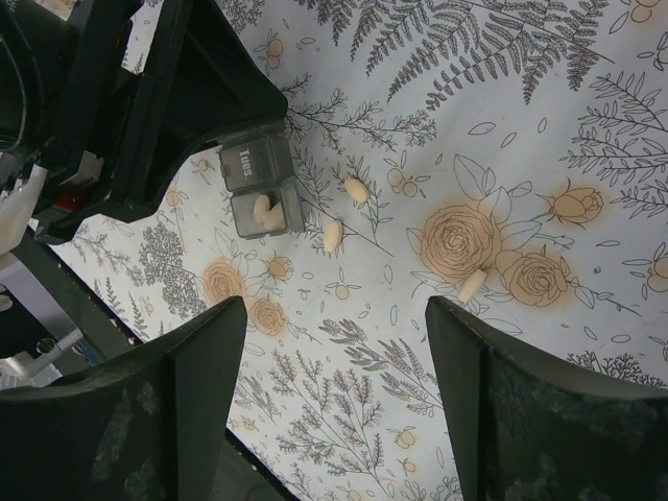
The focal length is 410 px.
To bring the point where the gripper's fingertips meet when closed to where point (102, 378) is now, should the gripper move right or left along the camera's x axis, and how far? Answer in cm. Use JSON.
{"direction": "left", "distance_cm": 4.2}

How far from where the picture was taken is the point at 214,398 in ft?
0.38

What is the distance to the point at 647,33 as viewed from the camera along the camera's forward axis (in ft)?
0.53

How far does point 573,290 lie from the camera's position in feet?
0.63

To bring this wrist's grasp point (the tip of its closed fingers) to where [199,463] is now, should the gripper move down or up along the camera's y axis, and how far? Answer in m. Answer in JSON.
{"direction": "down", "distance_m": 0.033}

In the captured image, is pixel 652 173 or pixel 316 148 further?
pixel 316 148

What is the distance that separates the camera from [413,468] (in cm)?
25.6

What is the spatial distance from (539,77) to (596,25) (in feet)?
0.09

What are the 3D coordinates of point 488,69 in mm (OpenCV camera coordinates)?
(70, -86, 189)

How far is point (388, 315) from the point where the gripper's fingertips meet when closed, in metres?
0.10

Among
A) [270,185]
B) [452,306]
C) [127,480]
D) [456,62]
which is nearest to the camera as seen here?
[127,480]

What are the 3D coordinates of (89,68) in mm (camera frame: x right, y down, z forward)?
(-87, -66, 142)

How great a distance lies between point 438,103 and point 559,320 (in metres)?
0.12

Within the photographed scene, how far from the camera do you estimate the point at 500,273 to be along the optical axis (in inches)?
8.12

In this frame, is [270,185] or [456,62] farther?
[270,185]

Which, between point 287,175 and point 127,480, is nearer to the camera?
point 127,480

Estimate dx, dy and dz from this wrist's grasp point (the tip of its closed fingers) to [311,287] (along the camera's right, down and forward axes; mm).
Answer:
(-15, 2, 113)

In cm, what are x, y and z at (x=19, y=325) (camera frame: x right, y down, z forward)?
(-10.8, 2.4, 13.7)

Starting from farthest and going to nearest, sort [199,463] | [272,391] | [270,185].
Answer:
1. [272,391]
2. [270,185]
3. [199,463]

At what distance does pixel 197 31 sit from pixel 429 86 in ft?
0.37

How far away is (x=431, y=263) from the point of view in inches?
8.75

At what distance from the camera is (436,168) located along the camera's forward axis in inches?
8.28

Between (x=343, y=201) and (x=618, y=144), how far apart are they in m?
0.14

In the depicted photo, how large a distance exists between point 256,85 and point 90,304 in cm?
29.5

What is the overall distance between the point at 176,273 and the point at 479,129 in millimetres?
243

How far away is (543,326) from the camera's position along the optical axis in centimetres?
20.2

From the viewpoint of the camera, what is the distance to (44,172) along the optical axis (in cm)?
13.8
